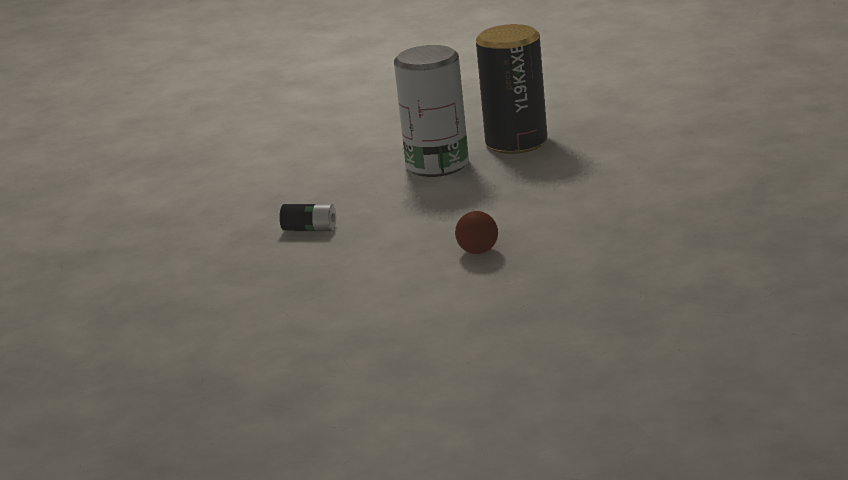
[request] The ball at pixel (476, 232) to the can at pixel (431, 110), how far? (in metres)
[reply] 0.21 meters
[request] I'm wondering how far the spot at pixel (449, 103) is from the battery at pixel (307, 217). (in metres)
[reply] 0.20 meters
[request] Which is more close to camera, the battery at pixel (307, 217) or the spot at pixel (69, 115)?
[reply] The battery at pixel (307, 217)
[request] Depth reading at the can at pixel (431, 110)? (in metres)
[reply] 1.79 meters
[request] distance from camera to the ball at pixel (476, 232)? (in metres)
[reply] 1.62 meters
[request] Let me know the depth of the spot at pixel (472, 76). (in metres)
[reply] 2.08 meters
[request] Which is nearer to us in this shot, the spot at pixel (530, 128) or the spot at pixel (501, 17)?
[reply] The spot at pixel (530, 128)
[request] Is the spot at pixel (475, 225) nearer than 0.72 meters to the camera or not? Reply YES or NO.
[reply] NO
